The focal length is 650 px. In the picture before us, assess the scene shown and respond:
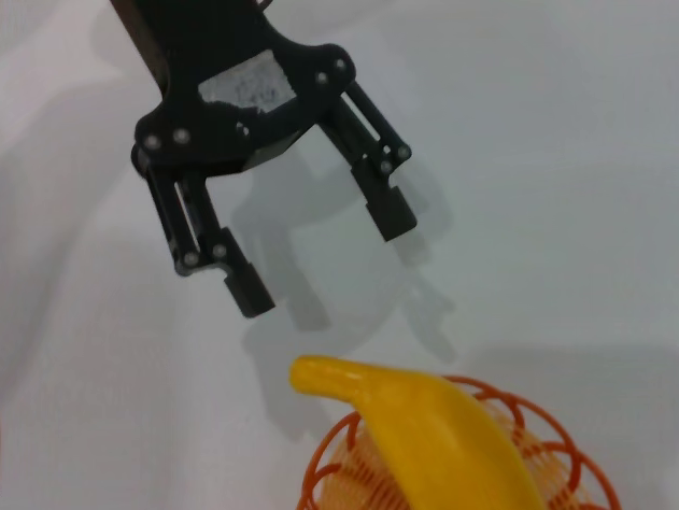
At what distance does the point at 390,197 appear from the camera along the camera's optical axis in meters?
0.25

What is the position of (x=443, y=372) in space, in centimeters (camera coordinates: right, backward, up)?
(4.9, -30.3, -5.5)

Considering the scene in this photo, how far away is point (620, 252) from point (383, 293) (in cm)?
12.2

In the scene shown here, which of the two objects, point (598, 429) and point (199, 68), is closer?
point (199, 68)

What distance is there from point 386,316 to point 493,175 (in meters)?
0.10

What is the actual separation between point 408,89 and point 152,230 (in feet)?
0.54

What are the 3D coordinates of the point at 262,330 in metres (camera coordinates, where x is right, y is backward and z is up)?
(-0.037, -0.313, -0.037)

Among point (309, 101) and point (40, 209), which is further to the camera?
point (40, 209)

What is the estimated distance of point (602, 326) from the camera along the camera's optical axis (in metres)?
0.31

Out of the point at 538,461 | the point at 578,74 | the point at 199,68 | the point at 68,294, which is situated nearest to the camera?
the point at 199,68

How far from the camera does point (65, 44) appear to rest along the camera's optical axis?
1.306ft

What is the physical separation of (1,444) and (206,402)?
0.09 metres

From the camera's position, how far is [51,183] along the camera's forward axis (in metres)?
0.35

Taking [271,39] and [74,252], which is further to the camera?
[74,252]

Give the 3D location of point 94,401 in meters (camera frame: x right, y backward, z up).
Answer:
(-0.111, -0.299, -0.067)

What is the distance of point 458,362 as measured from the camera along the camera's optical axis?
0.30 metres

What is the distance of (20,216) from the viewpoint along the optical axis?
0.34 m

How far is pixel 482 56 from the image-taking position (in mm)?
390

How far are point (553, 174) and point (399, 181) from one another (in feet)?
0.27

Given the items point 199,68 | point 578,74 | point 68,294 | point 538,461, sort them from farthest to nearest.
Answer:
1. point 578,74
2. point 68,294
3. point 538,461
4. point 199,68

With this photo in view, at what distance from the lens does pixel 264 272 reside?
327 millimetres

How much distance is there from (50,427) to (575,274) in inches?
10.11

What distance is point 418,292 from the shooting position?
32.0cm
